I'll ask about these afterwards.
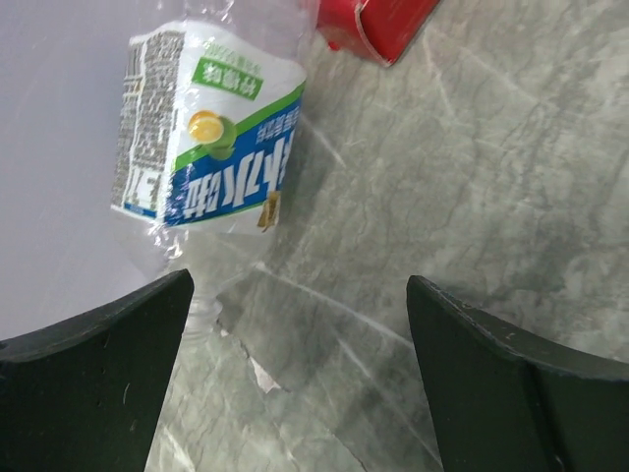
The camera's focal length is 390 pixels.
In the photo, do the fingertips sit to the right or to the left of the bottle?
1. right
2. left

1

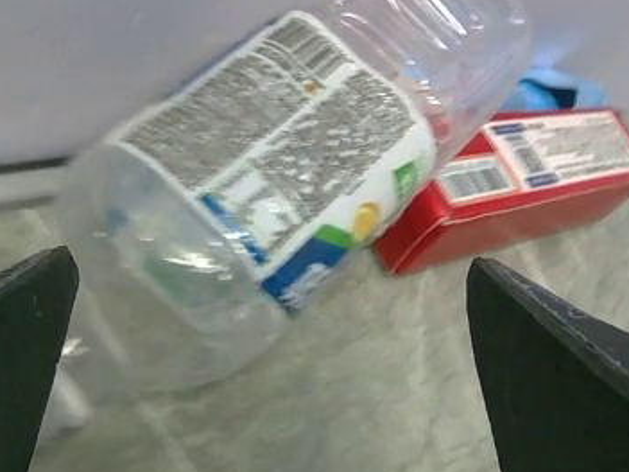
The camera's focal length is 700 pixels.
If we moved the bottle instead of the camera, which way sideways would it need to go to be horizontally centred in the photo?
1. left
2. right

2

